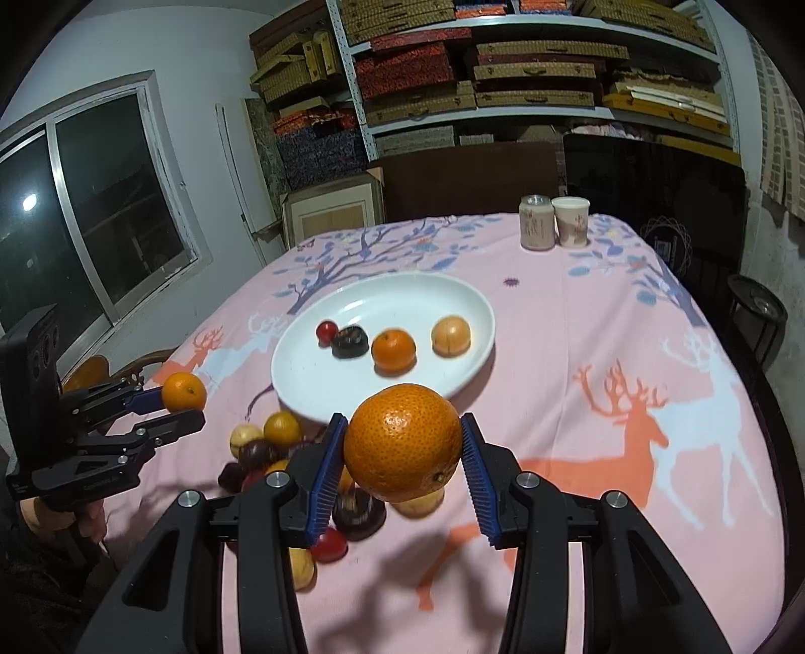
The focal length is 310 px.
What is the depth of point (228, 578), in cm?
16.5
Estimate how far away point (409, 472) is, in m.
0.09
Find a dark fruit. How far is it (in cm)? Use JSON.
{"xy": [350, 343], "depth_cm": 34.8}
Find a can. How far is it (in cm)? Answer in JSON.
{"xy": [538, 235], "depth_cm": 48.4}
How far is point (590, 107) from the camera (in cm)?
85.1
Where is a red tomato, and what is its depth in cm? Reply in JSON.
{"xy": [331, 548], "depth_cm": 17.5}
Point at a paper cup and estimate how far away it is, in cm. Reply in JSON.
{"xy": [571, 210], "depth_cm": 44.0}
